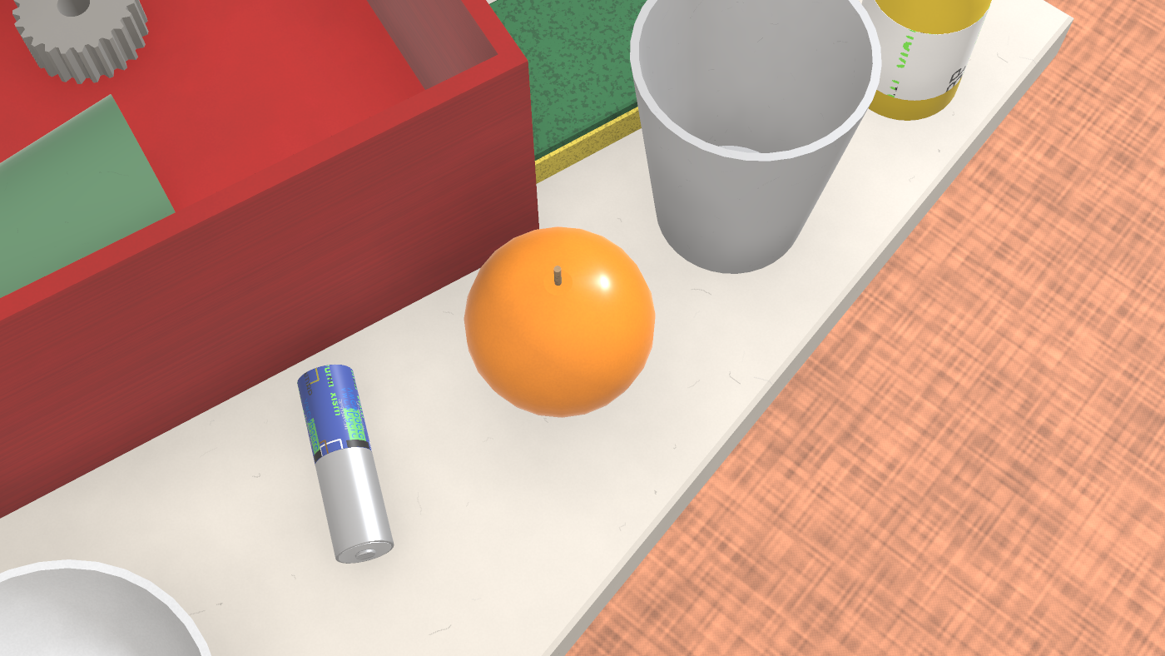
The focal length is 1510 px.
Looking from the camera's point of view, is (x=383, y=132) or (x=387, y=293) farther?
(x=387, y=293)

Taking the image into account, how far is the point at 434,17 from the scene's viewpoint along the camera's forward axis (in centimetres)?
54.3

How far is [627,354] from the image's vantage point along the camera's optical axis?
52.3 centimetres

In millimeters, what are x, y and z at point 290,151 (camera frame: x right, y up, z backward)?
(-118, 72, -610)

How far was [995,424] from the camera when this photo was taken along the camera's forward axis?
1.262 m

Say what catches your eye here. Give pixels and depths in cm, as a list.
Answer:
- cup (751, 106): 58.6 cm

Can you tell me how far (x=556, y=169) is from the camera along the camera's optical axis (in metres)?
0.603

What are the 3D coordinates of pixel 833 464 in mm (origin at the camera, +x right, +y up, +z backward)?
(208, -113, -1248)

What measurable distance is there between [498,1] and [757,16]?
12.1 cm

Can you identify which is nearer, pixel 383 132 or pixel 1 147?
pixel 383 132

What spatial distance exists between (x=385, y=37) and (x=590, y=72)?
0.311 ft

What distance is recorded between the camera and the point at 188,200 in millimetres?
600

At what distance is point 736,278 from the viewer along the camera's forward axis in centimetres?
58.8

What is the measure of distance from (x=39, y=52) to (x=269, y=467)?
201 millimetres

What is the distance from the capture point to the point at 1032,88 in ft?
4.599

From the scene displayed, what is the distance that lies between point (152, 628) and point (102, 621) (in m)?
0.020

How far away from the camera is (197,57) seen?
62.9 cm

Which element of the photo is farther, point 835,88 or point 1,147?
point 1,147
